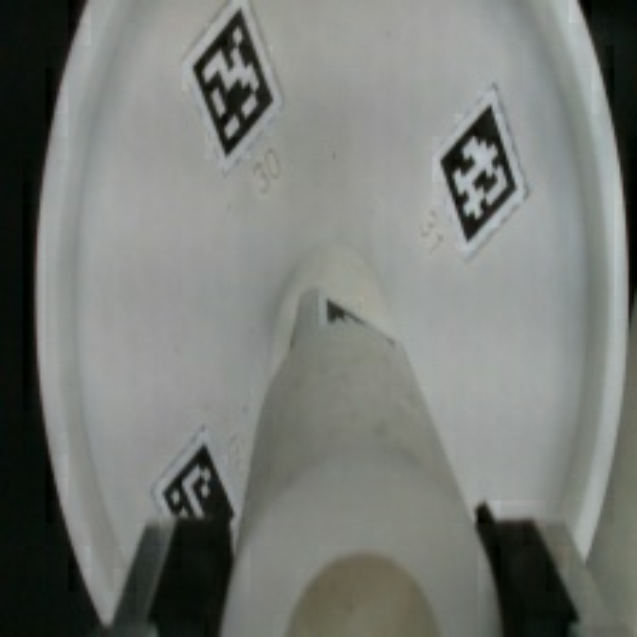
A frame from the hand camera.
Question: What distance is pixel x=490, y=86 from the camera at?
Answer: Approximately 6.1 inches

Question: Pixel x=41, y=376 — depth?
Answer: Approximately 6.3 inches

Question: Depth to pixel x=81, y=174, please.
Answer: Approximately 6.2 inches

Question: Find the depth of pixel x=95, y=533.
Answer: Approximately 6.7 inches

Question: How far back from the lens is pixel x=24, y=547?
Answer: Approximately 7.1 inches

